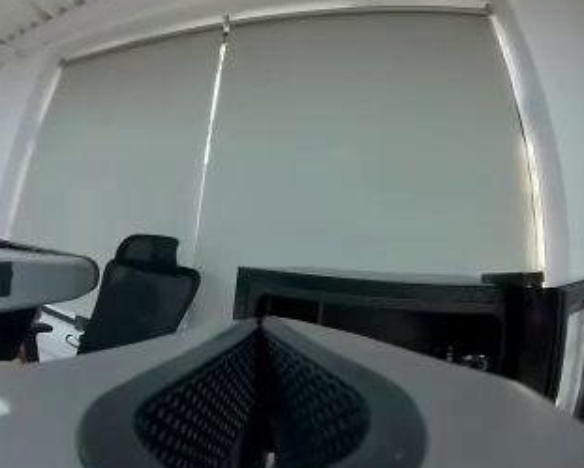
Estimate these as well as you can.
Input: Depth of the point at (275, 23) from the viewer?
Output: 147 centimeters
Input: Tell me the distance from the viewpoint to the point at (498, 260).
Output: 120 centimeters
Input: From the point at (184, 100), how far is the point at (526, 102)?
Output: 192 centimeters
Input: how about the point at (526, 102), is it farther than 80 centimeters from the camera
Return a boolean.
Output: True
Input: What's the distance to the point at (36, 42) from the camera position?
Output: 158 centimeters
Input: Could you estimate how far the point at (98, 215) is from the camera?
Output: 155 centimeters
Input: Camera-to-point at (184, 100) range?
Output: 152 centimeters
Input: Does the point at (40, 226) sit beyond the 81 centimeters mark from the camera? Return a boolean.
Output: True
